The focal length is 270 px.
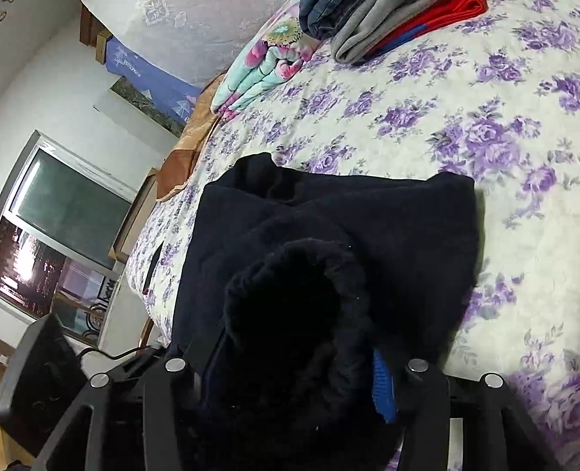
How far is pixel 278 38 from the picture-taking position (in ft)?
1.416

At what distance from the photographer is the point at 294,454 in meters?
0.102

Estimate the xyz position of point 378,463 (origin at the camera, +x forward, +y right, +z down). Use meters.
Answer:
(0.090, 0.042, 0.111)

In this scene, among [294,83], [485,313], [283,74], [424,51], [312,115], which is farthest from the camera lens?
[283,74]

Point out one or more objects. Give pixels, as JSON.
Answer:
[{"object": "navy pants", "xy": [296, 323]}]

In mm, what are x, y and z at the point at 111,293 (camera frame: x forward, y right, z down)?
(1769, -1425, 449)

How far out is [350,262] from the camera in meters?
0.109

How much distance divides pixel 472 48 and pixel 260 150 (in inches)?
12.31

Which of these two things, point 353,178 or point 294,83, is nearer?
point 353,178

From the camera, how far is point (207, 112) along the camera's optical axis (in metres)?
0.855

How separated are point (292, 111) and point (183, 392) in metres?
0.395

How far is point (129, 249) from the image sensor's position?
1502 millimetres

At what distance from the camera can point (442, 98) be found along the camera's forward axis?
6.69 inches

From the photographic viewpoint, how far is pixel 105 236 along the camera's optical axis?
1567 millimetres

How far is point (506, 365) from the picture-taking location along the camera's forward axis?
0.238 feet

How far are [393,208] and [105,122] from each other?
1991mm

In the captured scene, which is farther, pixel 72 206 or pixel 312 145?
pixel 72 206

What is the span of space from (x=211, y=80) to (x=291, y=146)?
104.8 cm
